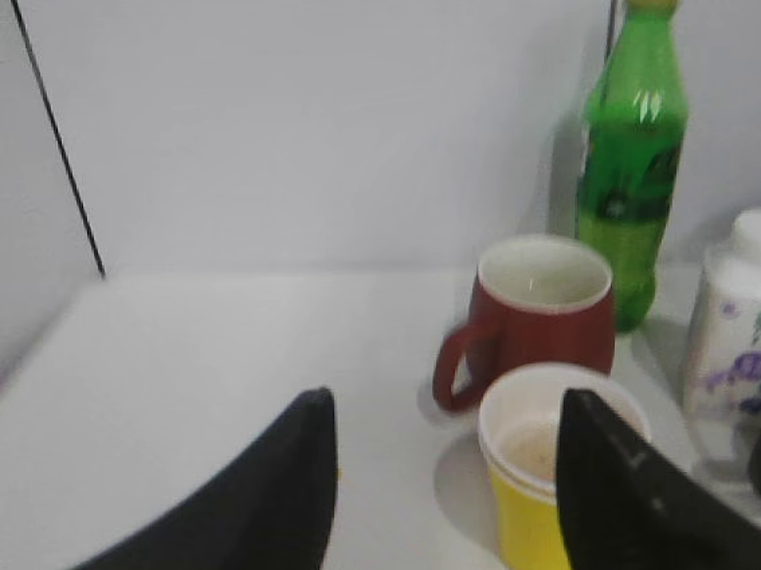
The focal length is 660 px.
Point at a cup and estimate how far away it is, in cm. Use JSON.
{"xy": [541, 295], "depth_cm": 44.4}
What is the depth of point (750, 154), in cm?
52.5
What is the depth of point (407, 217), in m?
0.56
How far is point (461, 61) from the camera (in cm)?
49.5
